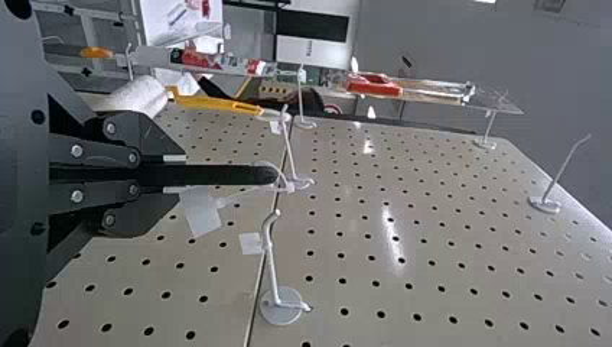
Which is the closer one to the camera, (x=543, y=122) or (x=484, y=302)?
(x=484, y=302)

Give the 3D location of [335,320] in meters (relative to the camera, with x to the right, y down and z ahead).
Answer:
(0.019, 0.113, 0.239)

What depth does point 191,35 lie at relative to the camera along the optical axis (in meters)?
1.775

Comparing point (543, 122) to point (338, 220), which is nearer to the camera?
point (338, 220)

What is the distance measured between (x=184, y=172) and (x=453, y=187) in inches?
14.71

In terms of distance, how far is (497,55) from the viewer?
235.0 centimetres

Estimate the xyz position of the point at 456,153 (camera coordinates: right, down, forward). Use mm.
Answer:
(235, -29, 504)

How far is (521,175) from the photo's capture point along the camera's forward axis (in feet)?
1.522

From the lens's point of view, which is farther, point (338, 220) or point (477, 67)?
point (477, 67)

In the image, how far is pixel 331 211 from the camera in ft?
1.142

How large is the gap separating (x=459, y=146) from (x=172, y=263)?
18.41 inches

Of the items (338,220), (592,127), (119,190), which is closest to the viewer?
(119,190)

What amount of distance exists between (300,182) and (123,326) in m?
0.228

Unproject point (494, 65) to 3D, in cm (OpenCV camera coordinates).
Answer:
(140.4, -81.3, 238.2)

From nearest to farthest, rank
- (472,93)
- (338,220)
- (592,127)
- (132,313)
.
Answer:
(132,313), (338,220), (472,93), (592,127)

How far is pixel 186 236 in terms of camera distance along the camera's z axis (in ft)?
0.970

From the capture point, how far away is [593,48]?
169.6cm

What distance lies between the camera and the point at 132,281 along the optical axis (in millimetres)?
249

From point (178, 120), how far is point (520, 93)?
2382 mm

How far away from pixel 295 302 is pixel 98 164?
18.1 cm

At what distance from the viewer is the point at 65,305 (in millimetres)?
226

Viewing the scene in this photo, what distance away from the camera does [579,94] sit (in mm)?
1761

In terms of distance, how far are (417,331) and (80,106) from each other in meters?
0.252
